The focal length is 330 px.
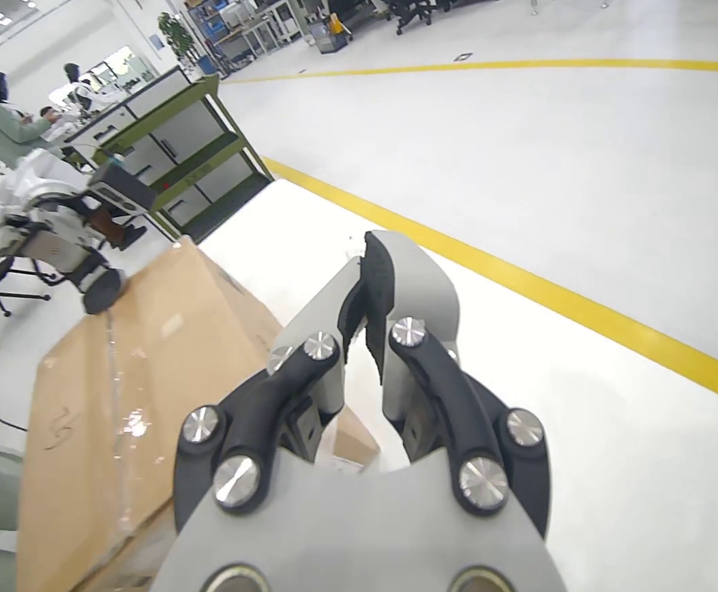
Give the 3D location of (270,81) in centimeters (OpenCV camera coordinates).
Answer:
(-114.8, -269.1, 380.1)

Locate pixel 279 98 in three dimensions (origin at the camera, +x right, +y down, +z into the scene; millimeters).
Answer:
(-865, -2070, 3204)

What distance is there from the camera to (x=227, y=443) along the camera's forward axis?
0.07 meters

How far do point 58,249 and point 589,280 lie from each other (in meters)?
1.16

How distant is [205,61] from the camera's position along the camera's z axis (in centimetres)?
467.0

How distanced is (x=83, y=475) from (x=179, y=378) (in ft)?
0.31

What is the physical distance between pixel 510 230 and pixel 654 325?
0.52m

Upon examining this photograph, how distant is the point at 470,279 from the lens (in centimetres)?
38.6

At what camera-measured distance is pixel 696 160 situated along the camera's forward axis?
37.23 inches

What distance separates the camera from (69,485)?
24.4 centimetres

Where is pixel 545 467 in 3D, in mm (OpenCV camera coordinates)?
(37, 34, 64)

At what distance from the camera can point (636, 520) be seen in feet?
0.70

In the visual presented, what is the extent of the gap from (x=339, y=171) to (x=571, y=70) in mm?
1417

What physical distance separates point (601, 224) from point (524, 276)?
0.32 metres

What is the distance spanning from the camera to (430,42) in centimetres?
255.5

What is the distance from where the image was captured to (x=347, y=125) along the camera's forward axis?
2.18 meters

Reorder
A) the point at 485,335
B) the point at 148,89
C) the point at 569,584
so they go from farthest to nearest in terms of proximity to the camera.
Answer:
the point at 148,89 > the point at 485,335 > the point at 569,584

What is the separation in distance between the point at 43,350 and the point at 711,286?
3.20 metres

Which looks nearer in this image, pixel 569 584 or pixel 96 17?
pixel 569 584

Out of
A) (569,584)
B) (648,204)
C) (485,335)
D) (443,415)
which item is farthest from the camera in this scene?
(648,204)

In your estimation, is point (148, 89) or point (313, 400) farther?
point (148, 89)

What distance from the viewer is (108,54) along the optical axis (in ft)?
14.40

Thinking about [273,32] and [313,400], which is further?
[273,32]
